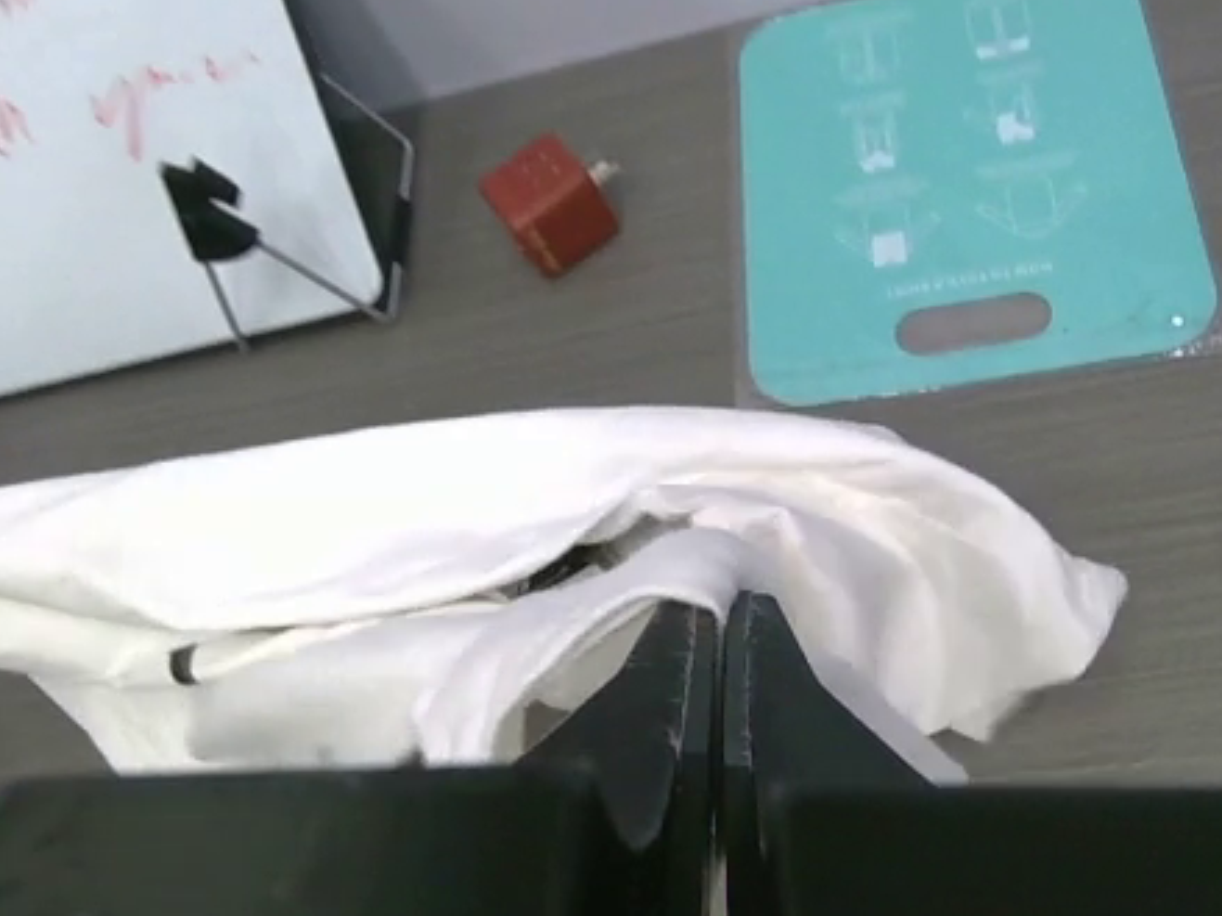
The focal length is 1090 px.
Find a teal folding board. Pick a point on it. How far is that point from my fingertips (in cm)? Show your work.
Where the fingertips would meet: pixel (724, 615), depth ≈ 14.9 cm
Teal folding board: pixel (958, 143), depth ≈ 64.7 cm
Forward = object depth − fingertip depth = 64.7 − 14.9 = 49.8 cm
Right of the fingertips ≈ 13.0 cm
Down from the fingertips ≈ -22.0 cm
Straight-line distance = √(forward² + right² + down²) = √(49.8² + 13.0² + (-22.0)²) = 56.0 cm
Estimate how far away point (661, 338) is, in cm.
64.3
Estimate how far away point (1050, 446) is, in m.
0.55
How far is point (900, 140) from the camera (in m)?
0.66
